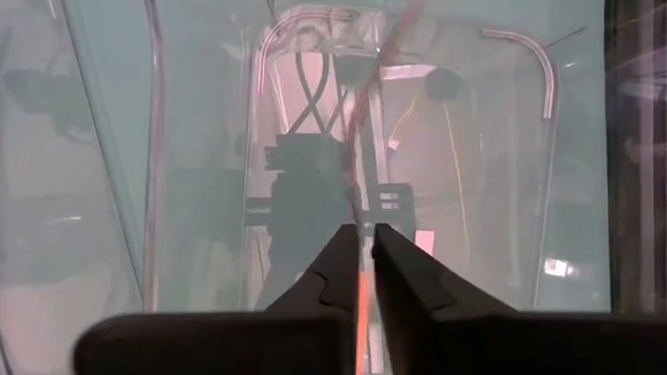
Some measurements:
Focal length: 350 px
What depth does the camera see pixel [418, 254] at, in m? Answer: 0.086 meters
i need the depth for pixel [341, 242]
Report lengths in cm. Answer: 9.4 centimeters
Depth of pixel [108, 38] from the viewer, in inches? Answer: 6.0 inches
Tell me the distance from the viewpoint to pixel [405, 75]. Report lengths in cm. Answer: 16.5 centimeters
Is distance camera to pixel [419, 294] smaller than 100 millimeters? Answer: yes
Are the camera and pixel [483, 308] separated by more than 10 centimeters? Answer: no
